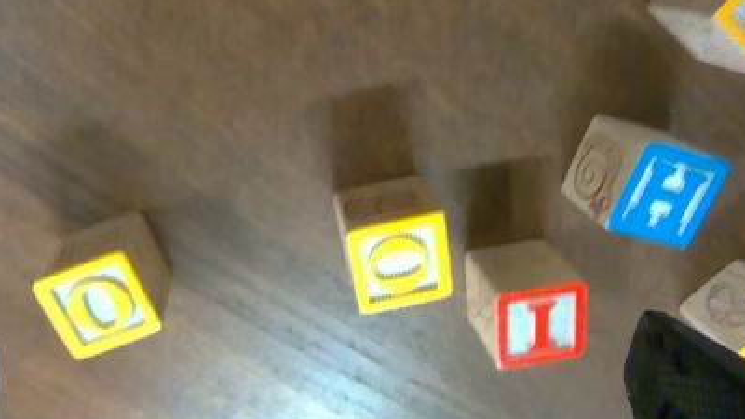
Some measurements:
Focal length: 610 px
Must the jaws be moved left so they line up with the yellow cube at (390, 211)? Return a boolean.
false
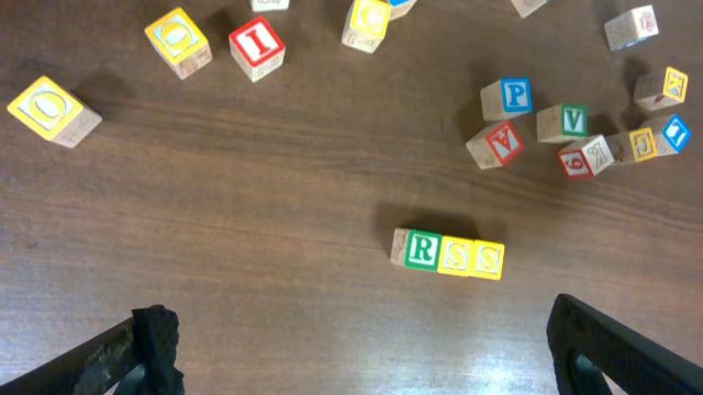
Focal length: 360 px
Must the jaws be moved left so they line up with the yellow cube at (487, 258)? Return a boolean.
false
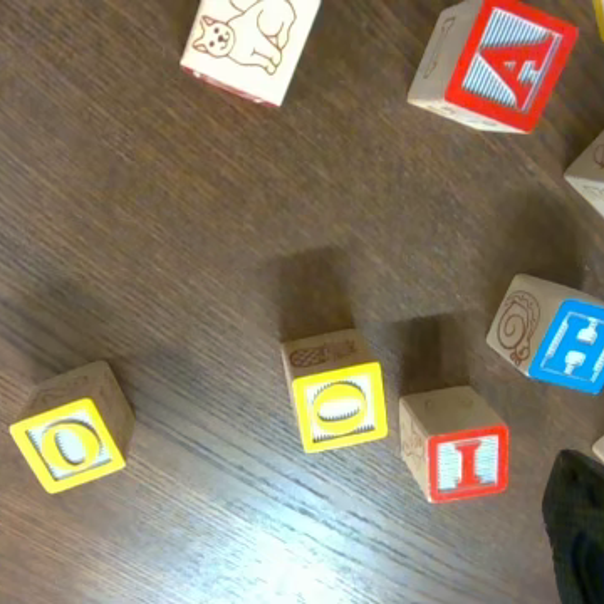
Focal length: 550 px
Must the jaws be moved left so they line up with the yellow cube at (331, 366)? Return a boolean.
false
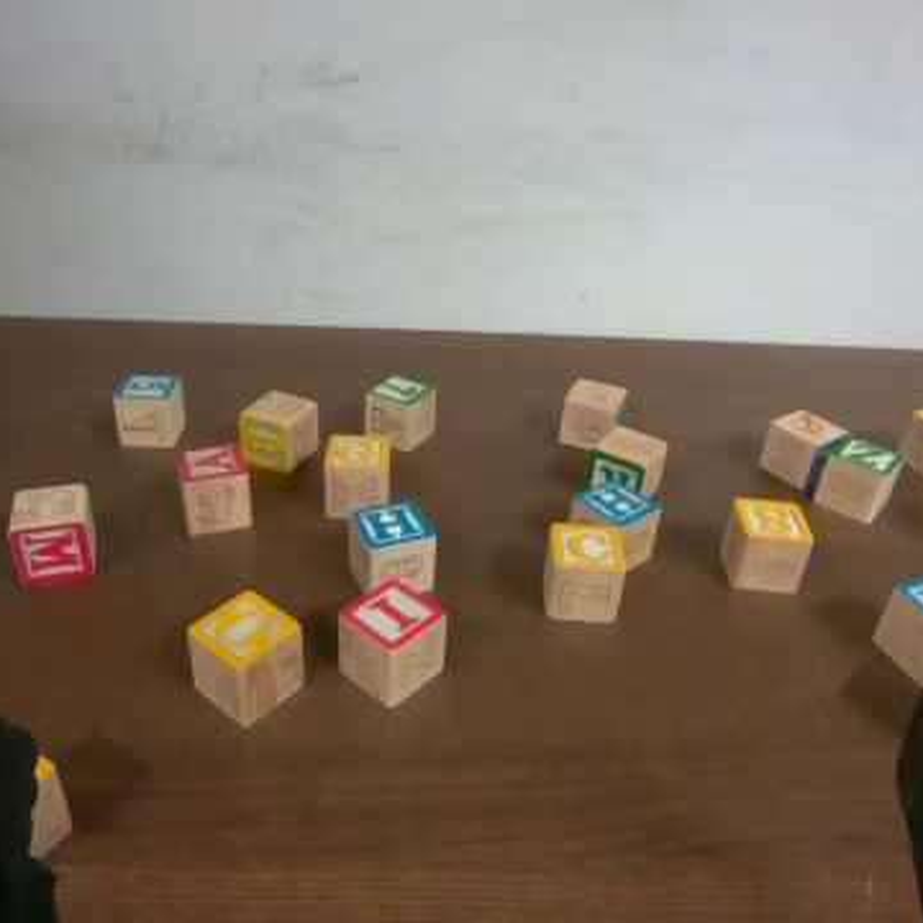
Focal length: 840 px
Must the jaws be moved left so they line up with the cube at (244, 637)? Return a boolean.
true
